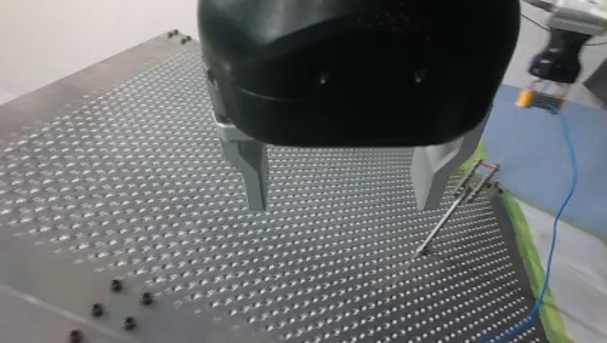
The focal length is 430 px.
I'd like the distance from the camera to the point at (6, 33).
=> 153.2 cm.
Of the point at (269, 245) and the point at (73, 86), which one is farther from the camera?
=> The point at (73, 86).
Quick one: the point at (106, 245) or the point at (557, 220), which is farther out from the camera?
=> The point at (557, 220).
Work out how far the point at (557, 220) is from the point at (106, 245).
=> 96.7 cm.
